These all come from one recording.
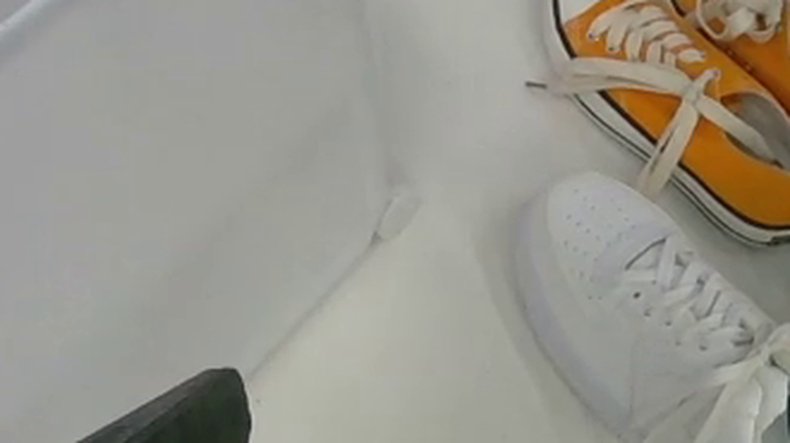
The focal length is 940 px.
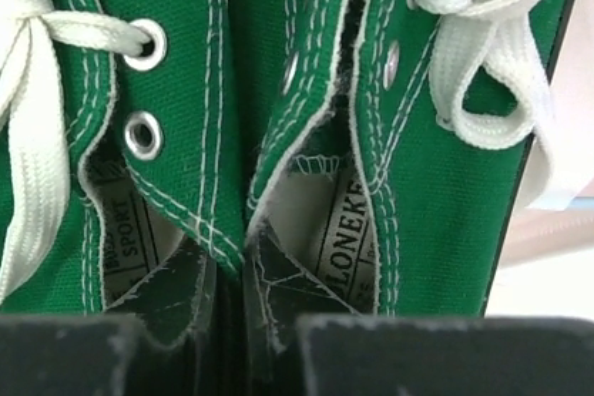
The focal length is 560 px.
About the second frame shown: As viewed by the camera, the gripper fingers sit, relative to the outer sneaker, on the right.
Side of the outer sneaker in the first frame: right.
